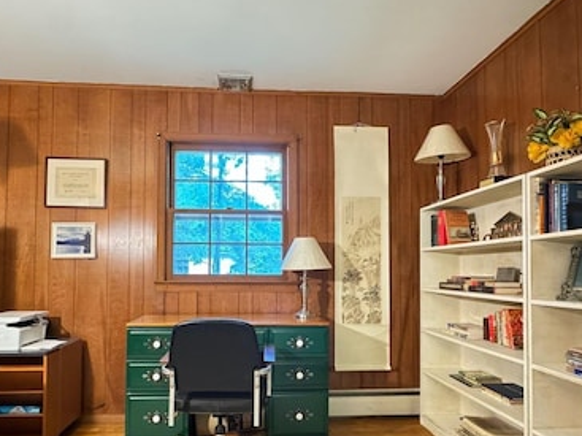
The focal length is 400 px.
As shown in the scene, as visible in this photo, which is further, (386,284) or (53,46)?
(386,284)

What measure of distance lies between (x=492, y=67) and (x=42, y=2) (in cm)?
277

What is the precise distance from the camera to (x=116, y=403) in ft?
9.09

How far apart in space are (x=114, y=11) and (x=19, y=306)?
7.04 ft

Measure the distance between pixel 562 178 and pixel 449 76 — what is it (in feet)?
4.69

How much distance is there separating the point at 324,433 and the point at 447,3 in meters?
2.62

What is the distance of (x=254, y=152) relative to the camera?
334cm

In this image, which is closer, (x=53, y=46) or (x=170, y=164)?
(x=53, y=46)

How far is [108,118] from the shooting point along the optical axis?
3087 millimetres

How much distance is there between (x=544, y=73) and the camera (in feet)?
7.85

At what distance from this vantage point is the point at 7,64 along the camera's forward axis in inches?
110

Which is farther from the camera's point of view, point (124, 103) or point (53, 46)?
point (124, 103)

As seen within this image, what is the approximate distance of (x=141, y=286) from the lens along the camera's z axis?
295 cm

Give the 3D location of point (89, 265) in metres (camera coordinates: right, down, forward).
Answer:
(-1.55, 0.38, 2.92)

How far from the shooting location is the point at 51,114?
3.03 m

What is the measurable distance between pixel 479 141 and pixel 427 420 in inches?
80.2

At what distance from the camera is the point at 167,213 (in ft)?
10.1

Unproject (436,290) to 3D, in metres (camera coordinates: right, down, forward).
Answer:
(1.01, 0.53, 2.80)

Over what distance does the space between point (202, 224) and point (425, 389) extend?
83.4 inches

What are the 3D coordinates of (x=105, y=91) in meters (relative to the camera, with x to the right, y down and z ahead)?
(-1.45, -0.96, 3.12)

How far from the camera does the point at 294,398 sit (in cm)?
245
